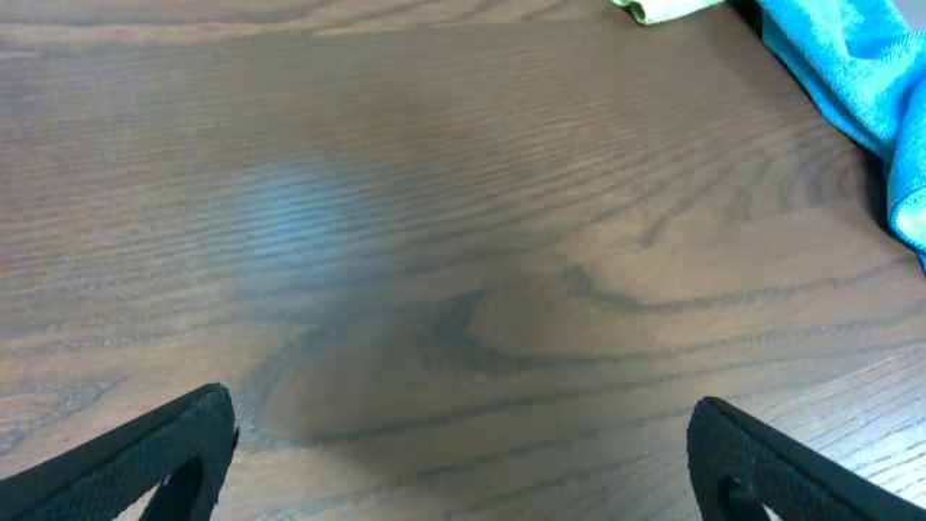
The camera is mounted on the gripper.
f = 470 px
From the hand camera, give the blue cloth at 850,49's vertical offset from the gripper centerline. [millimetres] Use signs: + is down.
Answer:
-69
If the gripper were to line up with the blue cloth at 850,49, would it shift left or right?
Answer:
right
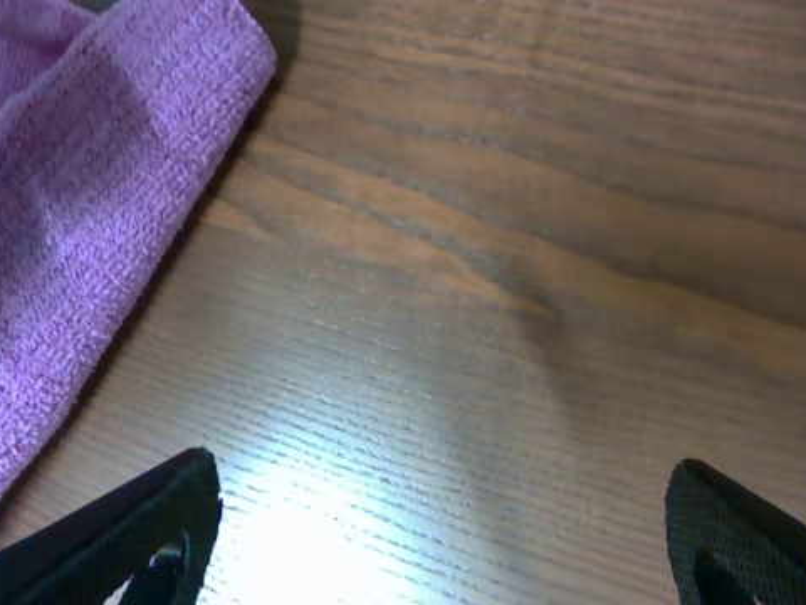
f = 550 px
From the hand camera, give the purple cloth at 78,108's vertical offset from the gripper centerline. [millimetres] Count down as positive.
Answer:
-53
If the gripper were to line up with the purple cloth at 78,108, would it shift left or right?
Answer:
left
